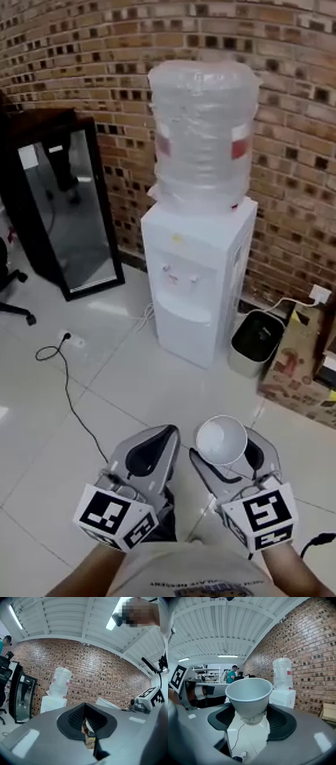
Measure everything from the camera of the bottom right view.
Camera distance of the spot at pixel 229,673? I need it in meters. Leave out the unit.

1.57

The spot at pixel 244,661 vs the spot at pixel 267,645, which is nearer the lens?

spot at pixel 267,645

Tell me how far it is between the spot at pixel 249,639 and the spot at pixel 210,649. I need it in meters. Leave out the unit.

2.18

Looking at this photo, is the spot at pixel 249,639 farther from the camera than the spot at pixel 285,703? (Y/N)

Y.

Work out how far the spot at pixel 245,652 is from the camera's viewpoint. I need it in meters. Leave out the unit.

2.91

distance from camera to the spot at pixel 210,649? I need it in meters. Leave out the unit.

1.97

